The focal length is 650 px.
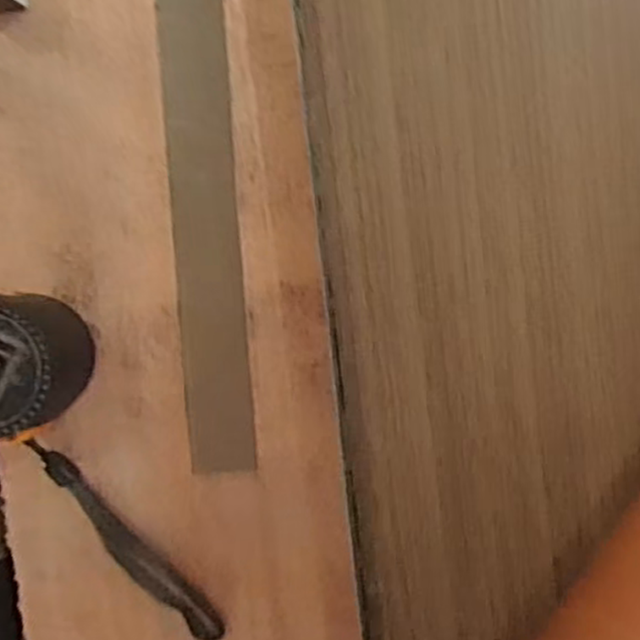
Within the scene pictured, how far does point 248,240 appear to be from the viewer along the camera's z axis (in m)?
0.304

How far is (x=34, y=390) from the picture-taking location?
0.295 m

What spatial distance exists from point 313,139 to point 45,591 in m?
0.244

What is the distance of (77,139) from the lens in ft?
1.041

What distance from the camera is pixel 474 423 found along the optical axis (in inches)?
10.49

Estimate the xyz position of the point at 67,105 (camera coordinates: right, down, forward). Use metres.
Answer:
(-0.105, -0.096, 0.318)

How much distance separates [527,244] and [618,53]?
86mm

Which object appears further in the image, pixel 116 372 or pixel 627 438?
pixel 116 372

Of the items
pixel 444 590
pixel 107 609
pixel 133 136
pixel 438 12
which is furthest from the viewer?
pixel 107 609

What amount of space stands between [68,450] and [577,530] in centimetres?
23.2

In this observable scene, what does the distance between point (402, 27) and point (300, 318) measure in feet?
0.434

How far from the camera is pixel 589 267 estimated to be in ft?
0.825

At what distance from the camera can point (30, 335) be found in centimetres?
29.1

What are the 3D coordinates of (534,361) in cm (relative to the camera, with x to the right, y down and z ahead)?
(9.1, 1.7, 25.9)

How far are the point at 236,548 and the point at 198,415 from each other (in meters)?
0.064

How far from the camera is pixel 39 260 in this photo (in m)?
0.326

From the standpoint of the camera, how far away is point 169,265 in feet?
1.028

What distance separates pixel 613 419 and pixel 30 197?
272mm

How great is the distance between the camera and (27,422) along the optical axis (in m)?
0.302

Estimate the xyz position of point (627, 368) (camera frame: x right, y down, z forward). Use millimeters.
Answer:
(130, 21, 252)

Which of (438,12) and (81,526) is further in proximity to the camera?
(81,526)

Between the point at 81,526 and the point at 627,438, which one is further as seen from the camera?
the point at 81,526

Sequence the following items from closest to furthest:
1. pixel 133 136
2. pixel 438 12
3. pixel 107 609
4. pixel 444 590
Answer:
pixel 438 12
pixel 444 590
pixel 133 136
pixel 107 609
